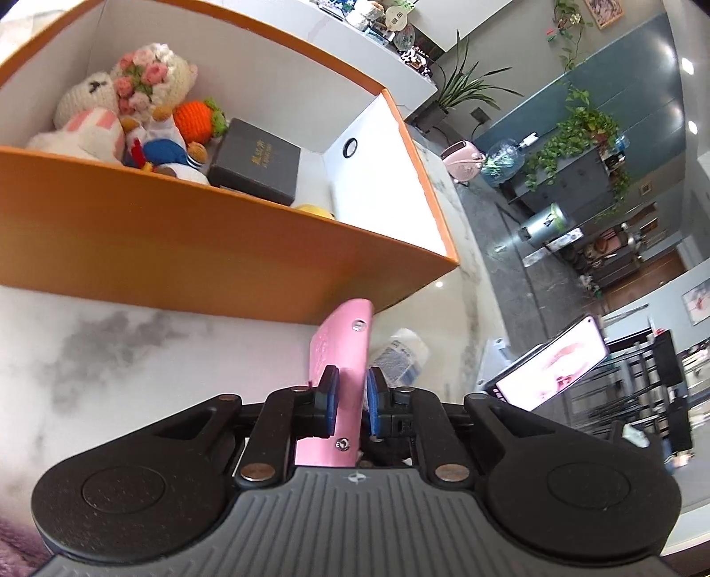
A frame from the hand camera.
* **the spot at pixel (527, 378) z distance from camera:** 33 centimetres
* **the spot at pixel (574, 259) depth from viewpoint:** 364 centimetres
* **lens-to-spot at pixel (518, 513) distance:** 4 centimetres
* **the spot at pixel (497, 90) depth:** 183 centimetres
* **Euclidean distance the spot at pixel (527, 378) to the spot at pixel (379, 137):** 30 centimetres
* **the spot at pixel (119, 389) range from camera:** 15 centimetres
